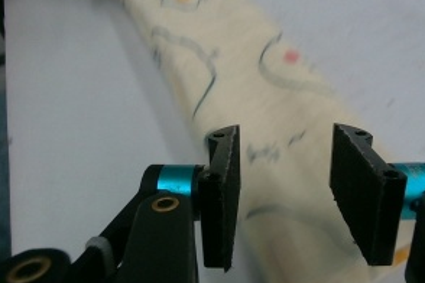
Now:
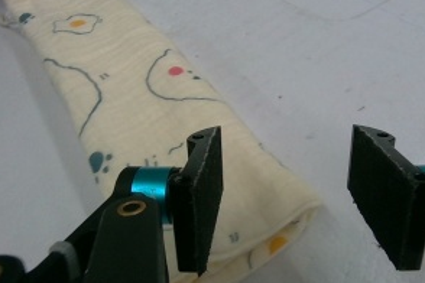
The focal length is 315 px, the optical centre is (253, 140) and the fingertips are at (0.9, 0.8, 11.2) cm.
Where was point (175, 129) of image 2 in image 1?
[293, 118]
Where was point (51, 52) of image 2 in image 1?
[160, 24]
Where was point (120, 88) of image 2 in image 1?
[233, 69]
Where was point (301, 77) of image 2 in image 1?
[413, 84]
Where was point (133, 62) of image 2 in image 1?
[244, 43]
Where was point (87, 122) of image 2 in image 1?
[203, 99]
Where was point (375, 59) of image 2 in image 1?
out of view
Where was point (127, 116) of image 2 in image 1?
[243, 98]
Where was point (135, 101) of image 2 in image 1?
[248, 84]
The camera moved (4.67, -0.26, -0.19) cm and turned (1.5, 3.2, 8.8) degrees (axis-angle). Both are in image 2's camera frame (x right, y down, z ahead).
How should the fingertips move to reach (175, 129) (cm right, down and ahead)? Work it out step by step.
Same point in image 1: (293, 118)
Lens distortion: small
Without the rotation = (293, 118) rotated by (-1.5, -3.2, -8.8) degrees = (272, 122)
Parallax in x = 272 - 175 = 97 px
Pixels from centre = 272 - 253 = 19 px
Depth = (focal length × move right - pixels from centre × move ahead) / parallax = (315 × 4.67 - 19 × (-0.19)) / 97 = (1471.05 - (-3.61)) / 97 = 1474.66 / 97 = 15.2 cm
Right of the camera = (x - centre x) × depth / focal length = (175 - 253) × 15.2 / 315 = -3.8 cm
Down from the camera = (y - centre y) × depth / focal length = (129 - 140) × 15.2 / 315 = -0.5 cm
Offset = (right, down, depth) - fingertips = (-3.8, -0.5, 15.2) - (0.9, 0.8, 11.2) = (-4.7, -1.3, 4.0) cm
Would the fingertips close on that exact spot? no
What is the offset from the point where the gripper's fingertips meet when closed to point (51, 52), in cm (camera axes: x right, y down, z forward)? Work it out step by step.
Same point in image 1: (160, 24)
Lens distortion: small
Without the rotation = (160, 24) rotated by (-1.5, -3.2, -8.8) degrees = (125, 48)
Parallax in x = 125 - 51 = 74 px
Pixels from centre = 125 - 253 = -128 px
Depth = (focal length × move right - pixels from centre × move ahead) / parallax = (315 × 4.67 - (-128) × (-0.19)) / 74 = (1471.05 - 24.32) / 74 = 1446.73 / 74 = 19.6 cm
Right of the camera ≈ -12.7 cm
Down from the camera ≈ -5.6 cm
Offset = (right, down, depth) - fingertips = (-12.7, -5.6, 19.6) - (0.9, 0.8, 11.2) = (-13.6, -6.4, 8.4) cm
Would the fingertips close on that exact spot? no
